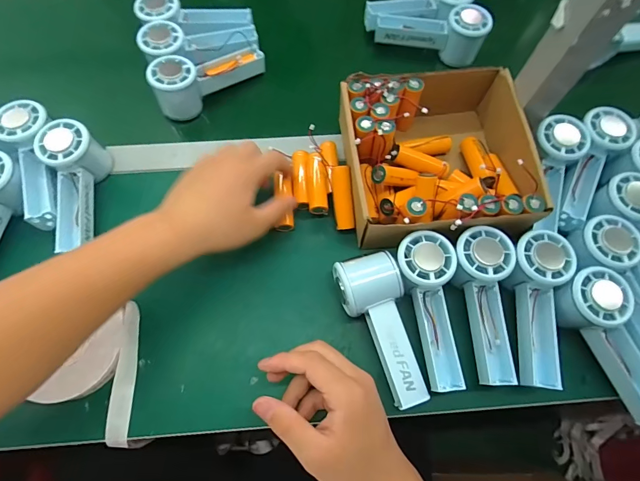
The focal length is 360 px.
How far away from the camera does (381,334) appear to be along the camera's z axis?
349 mm

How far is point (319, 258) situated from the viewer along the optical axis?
1.361 ft

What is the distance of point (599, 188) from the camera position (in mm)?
404

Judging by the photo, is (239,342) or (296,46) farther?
(296,46)

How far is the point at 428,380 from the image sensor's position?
339 mm

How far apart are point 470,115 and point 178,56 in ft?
1.266

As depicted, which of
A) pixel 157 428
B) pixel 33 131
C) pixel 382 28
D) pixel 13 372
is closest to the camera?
pixel 13 372

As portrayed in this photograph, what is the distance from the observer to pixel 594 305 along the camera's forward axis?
335mm

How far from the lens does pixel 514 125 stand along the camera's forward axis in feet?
1.316

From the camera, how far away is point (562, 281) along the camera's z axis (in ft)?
1.142

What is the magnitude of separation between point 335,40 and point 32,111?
34.53 inches

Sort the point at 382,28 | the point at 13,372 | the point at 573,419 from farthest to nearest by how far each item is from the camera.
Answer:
1. the point at 573,419
2. the point at 382,28
3. the point at 13,372

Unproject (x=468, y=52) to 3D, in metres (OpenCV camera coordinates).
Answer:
(0.210, -0.265, 0.502)

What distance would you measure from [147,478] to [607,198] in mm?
749

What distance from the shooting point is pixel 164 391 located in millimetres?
357

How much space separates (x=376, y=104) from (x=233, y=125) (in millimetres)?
879

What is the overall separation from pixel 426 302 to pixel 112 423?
0.328 meters

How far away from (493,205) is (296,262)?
21.9 cm

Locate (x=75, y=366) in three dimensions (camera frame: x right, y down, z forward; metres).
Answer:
(-0.239, 0.123, 0.347)

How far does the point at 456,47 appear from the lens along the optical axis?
19.71 inches

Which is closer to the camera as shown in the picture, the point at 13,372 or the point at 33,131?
the point at 13,372

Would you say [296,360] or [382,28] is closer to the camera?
[296,360]

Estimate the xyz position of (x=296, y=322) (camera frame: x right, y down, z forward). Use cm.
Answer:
(-2.6, 8.9, 38.7)
